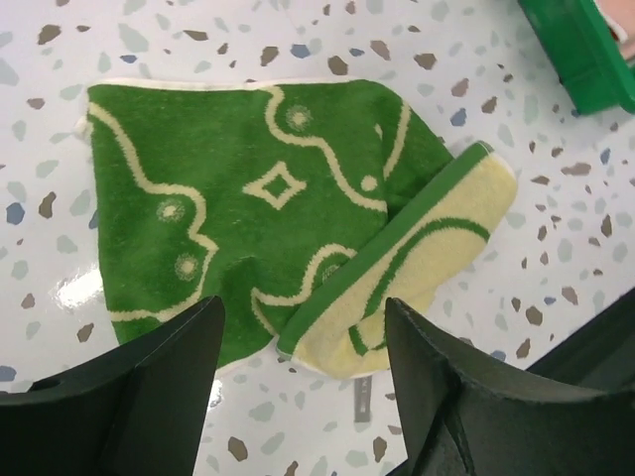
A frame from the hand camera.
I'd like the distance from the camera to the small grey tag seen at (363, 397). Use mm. 314
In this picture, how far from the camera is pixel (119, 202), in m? 0.268
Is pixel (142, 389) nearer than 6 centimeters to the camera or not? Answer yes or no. No.
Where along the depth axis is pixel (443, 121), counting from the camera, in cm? 33.1
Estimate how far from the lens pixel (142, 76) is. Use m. 0.292
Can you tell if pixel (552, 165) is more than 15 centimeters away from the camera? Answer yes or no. Yes.
